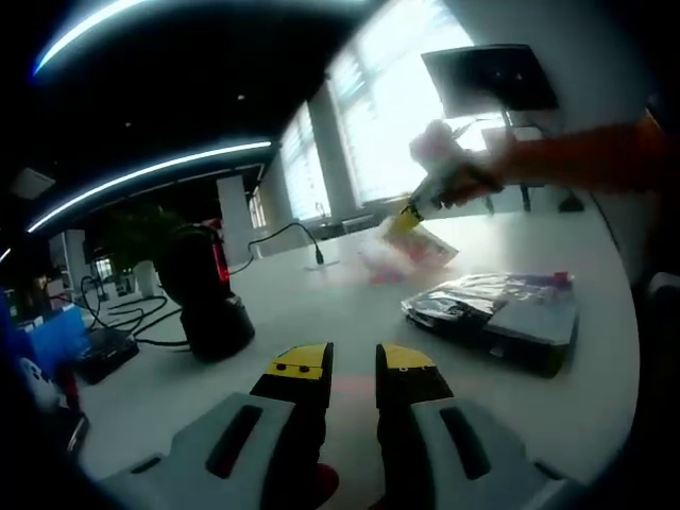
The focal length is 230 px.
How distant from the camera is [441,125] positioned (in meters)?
0.26

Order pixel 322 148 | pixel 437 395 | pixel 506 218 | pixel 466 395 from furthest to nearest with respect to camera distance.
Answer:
pixel 322 148
pixel 506 218
pixel 466 395
pixel 437 395

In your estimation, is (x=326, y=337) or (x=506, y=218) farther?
(x=506, y=218)

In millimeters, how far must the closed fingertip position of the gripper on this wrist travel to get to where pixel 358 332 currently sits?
107

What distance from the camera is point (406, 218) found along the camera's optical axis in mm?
369

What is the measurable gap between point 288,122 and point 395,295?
4.05m

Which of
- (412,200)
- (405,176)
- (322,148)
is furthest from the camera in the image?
(322,148)

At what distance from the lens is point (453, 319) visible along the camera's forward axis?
0.16m

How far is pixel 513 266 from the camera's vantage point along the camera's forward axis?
0.26 m

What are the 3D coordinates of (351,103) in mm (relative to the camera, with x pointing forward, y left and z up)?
(2044, -53, 1534)

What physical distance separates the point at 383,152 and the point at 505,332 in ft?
6.71

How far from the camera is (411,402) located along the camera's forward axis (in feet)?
0.20

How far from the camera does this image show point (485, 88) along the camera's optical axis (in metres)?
0.64

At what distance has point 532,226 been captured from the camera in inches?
17.22

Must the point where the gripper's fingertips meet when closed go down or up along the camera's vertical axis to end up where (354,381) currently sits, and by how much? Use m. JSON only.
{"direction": "down", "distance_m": 0.048}

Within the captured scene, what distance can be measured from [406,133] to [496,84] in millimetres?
1055

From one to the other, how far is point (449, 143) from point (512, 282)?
19.1 centimetres

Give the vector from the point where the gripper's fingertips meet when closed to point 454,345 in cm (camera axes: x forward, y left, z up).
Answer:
(2.7, -8.9, -2.8)

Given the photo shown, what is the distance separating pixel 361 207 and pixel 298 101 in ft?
6.92

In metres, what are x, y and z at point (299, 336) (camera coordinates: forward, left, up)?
(0.242, 0.054, -0.103)

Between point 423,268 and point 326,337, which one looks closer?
point 326,337

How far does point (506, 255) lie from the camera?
310 millimetres

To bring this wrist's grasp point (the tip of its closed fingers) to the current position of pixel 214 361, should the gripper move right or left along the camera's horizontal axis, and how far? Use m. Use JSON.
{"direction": "left", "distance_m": 0.148}

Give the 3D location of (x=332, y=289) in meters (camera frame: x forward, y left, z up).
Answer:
(0.404, 0.026, -0.076)

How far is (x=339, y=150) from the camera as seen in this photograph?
95.77 inches

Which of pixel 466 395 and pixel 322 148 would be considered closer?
pixel 466 395

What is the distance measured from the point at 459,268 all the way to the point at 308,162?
3.27 meters
